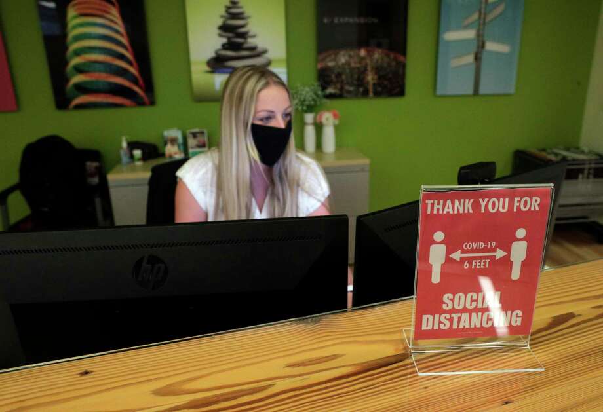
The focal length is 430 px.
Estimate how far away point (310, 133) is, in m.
3.176
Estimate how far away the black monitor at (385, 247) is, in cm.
76.5
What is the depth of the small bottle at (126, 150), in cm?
297.1
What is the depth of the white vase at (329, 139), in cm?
316.6
